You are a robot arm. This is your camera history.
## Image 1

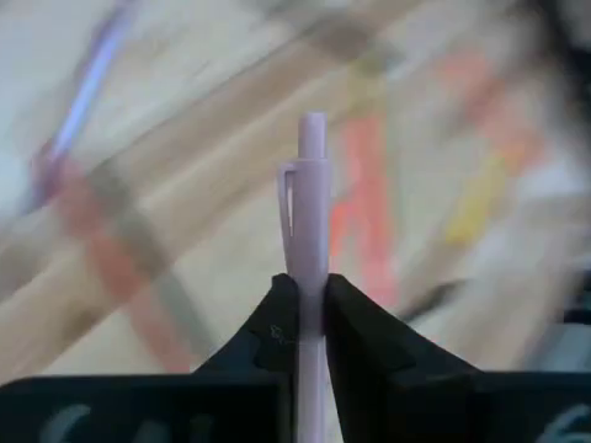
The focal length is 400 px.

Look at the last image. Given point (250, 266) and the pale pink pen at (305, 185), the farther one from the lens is point (250, 266).
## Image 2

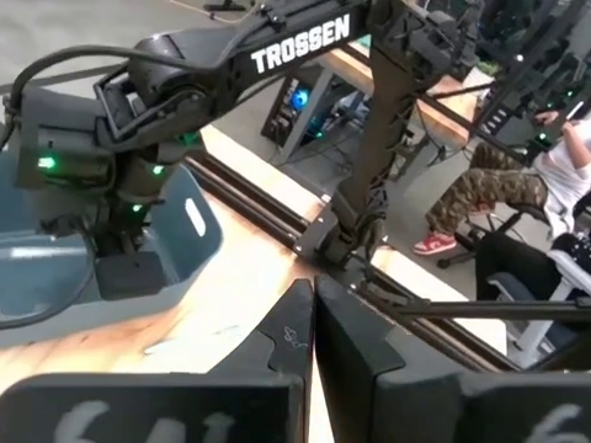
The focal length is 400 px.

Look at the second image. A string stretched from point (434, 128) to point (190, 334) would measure sixty inches.
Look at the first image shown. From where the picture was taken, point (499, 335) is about eighteen inches away.
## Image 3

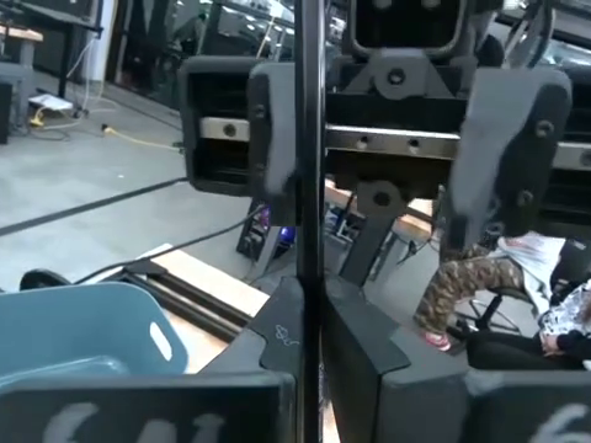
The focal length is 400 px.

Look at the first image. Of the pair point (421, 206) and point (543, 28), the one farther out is point (543, 28).
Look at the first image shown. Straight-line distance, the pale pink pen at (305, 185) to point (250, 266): eight inches.
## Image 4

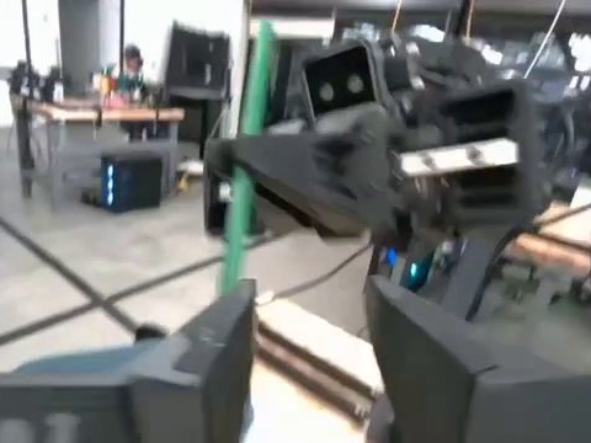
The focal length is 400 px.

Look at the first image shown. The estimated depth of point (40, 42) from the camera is ten inches.
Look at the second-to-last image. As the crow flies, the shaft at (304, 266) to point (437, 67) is four inches.
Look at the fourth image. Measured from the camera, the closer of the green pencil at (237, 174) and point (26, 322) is the green pencil at (237, 174).
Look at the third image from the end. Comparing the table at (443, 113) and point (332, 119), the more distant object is point (332, 119).
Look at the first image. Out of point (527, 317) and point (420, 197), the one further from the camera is point (527, 317).
